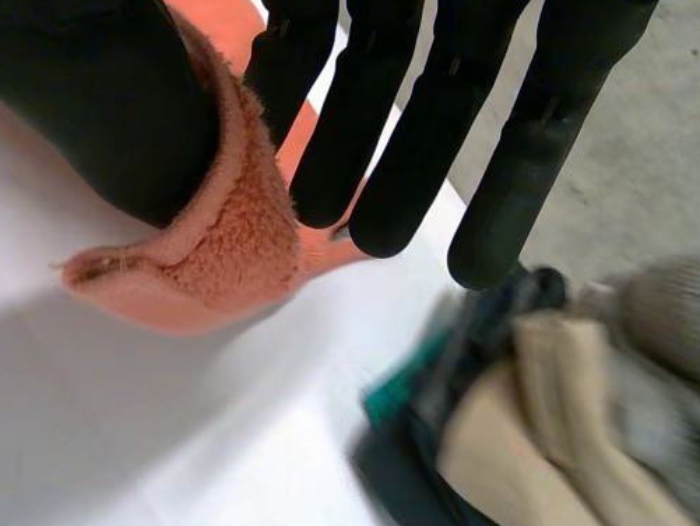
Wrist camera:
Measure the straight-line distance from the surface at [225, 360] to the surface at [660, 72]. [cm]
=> 52.2cm.
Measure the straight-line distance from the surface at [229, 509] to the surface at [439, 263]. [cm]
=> 33.4cm.
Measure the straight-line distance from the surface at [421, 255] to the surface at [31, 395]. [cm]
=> 35.7cm.
